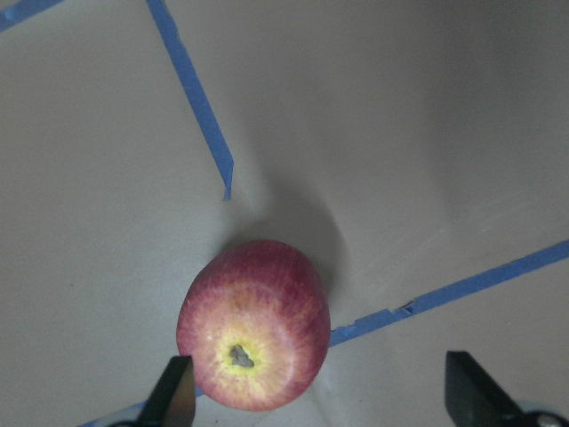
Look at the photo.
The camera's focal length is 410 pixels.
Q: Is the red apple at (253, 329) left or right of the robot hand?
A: left
